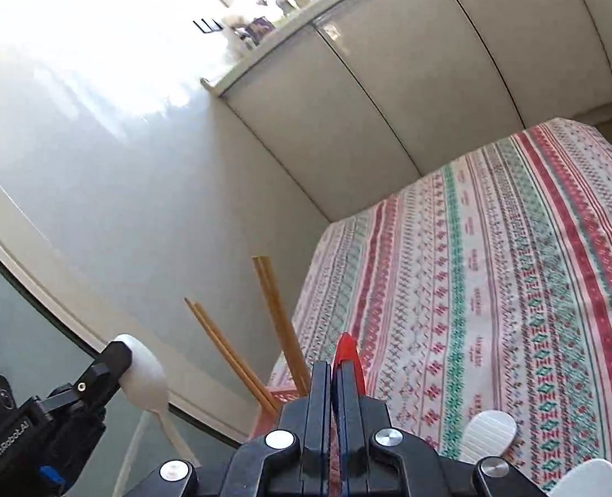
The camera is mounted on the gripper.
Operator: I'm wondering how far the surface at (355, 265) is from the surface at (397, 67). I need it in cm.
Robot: About 69.0 centimeters.
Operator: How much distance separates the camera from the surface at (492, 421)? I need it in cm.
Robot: About 23.6 centimeters.
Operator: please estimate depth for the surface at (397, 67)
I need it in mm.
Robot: About 902 millimeters.
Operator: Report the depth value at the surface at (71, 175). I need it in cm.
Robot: About 58.3 centimeters.
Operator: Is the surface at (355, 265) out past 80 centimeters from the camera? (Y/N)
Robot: N.
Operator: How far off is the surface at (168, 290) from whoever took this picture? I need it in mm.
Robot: About 684 millimeters.
